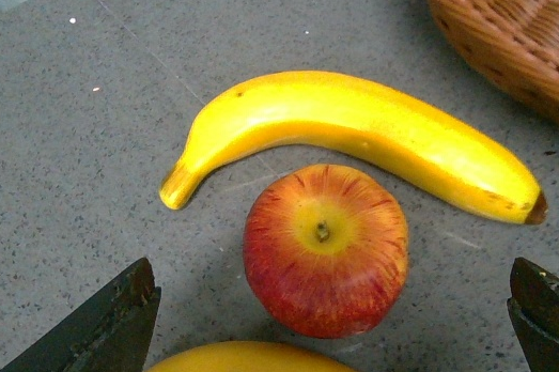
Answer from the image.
Operator: With axes x right, y down, z forward, give the vector in m that goes from the camera to the apple.
Robot: (0.015, 0.022, 0.159)
Operator: camera frame (x right, y down, z forward): where is the banana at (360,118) relative to the fingertip point, in m?
Robot: (0.029, -0.050, 0.113)
